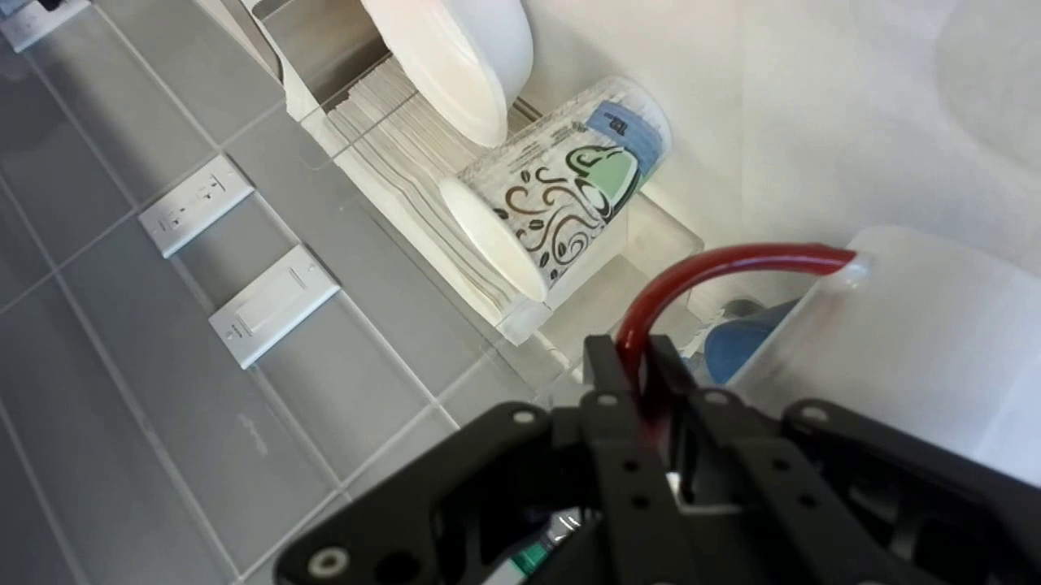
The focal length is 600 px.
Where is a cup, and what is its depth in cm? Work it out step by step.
Location: (537, 197)
Edge pixels: (519, 132), (612, 219)
Apparent size = sqrt((612 - 519)^2 + (219 - 132)^2) = 127 px
Physical size: about 6.9 cm
Distance from the camera = focal length * physical size / apparent size = 600 * 6.9 / 127 = 32.6 cm
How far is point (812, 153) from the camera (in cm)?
25.4
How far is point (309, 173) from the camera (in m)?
0.619
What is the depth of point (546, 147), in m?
0.313
